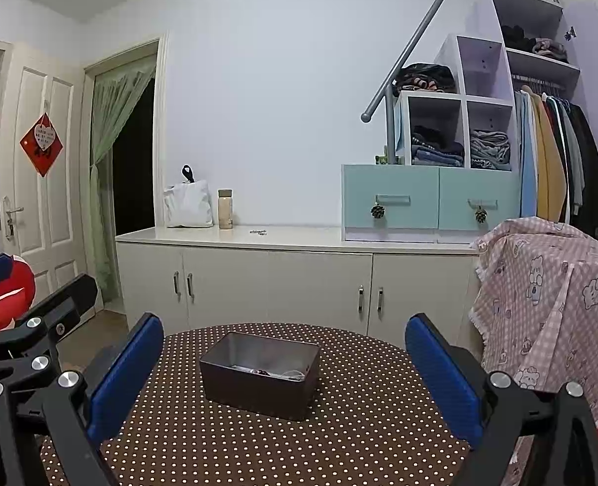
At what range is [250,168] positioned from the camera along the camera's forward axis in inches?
59.88

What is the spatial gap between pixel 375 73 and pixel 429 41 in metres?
0.373

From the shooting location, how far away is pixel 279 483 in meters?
0.235

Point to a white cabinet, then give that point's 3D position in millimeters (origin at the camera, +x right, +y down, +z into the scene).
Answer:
[275, 288], at (-85, 166, 1120)

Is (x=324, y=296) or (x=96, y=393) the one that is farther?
(x=324, y=296)

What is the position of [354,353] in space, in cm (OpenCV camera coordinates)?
(9.5, 18.9, 49.3)

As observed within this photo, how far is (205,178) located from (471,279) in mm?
1365

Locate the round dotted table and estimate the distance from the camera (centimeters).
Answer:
(265, 470), 25.1 centimeters

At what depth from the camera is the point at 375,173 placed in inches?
42.05

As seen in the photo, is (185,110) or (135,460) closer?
(135,460)

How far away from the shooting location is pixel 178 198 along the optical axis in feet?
4.904

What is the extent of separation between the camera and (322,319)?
3.629ft

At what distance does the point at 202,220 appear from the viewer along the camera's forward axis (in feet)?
5.018

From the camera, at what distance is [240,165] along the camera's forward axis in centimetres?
152.9

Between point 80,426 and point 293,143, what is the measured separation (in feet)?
4.945

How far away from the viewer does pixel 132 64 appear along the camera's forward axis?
1.726 metres

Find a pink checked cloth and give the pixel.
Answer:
(581,312)

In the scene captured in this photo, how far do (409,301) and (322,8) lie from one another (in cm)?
151.5

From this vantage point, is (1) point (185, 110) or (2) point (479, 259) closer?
(2) point (479, 259)

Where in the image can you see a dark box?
[259,374]

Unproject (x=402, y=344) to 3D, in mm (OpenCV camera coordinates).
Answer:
(390, 381, 1062)
